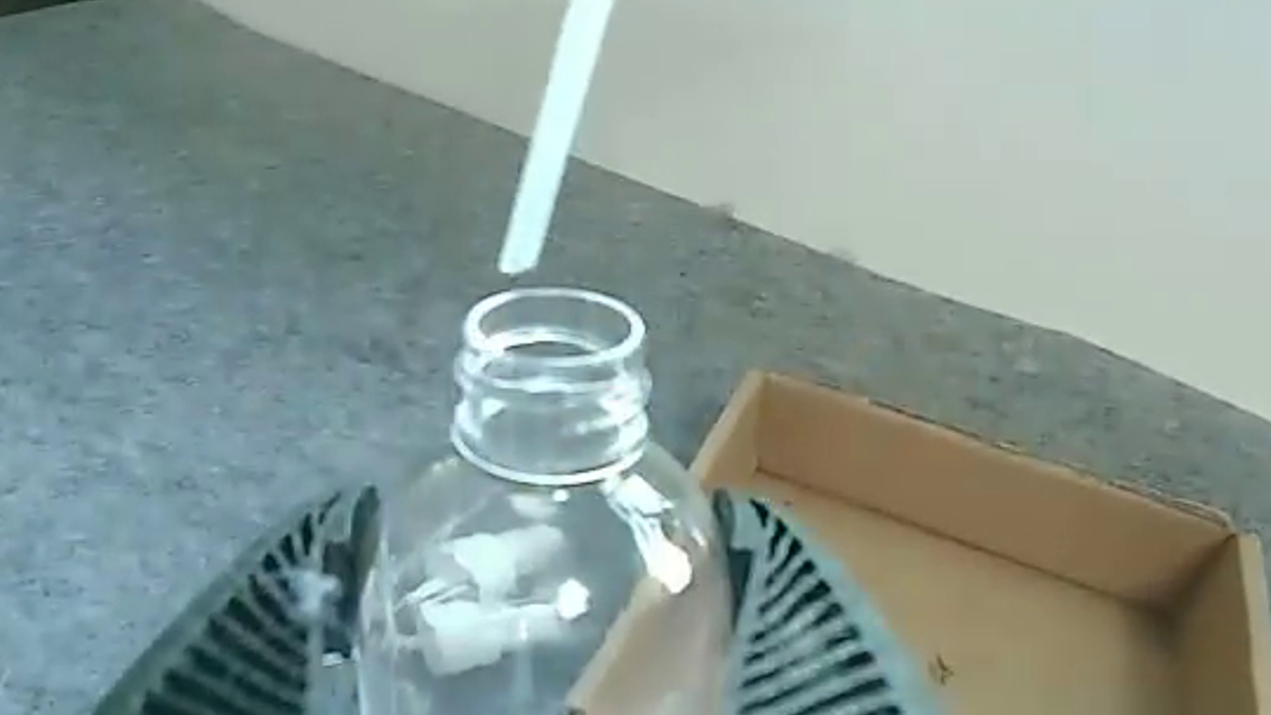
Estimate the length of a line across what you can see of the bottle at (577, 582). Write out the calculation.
True size ≈ 3.7 cm
Edge pixels: (366, 582), (728, 582)
Apparent size = 728 - 366 = 362 px
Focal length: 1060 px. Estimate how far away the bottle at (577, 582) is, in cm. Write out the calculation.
Depth = focal length · true size / apparent size = 1060 · 3.7 / 362 = 10.8 cm
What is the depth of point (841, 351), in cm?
43.9
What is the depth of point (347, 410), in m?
0.378
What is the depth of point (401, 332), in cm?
42.1
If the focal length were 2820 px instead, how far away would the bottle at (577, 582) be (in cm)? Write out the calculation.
Depth = focal length · true size / apparent size = 2820 · 3.7 / 362 = 28.8 cm
